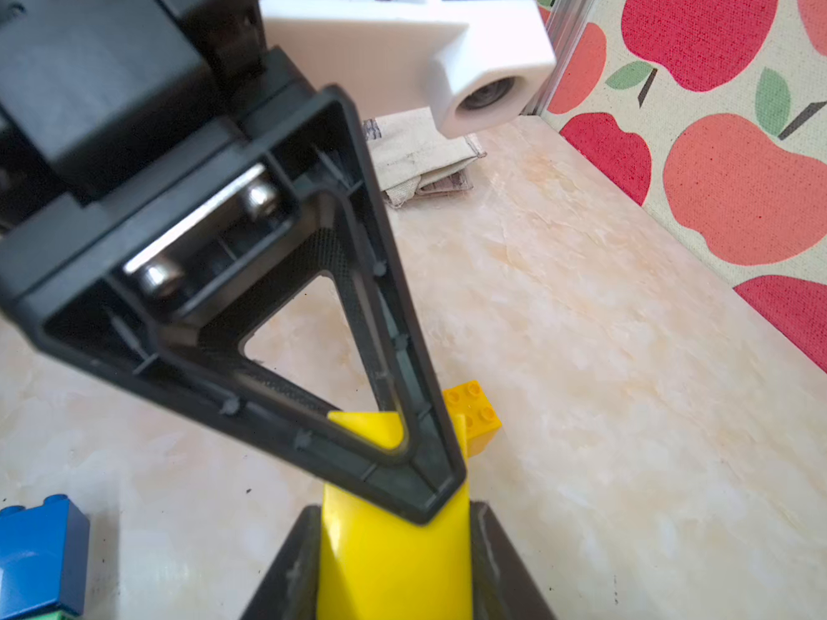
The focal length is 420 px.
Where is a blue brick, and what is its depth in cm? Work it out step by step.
Position in the image: (27, 576)
Edges: (10, 506), (29, 616)
Apparent span = sqrt((29 - 10)^2 + (616 - 506)^2) = 112 px
Physical span ≈ 4.4 cm
Distance = focal length * physical span / apparent span = 420 * 4.4 / 112 = 16.5 cm
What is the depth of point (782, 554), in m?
0.29
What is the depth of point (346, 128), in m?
0.07
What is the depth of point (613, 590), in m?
0.25
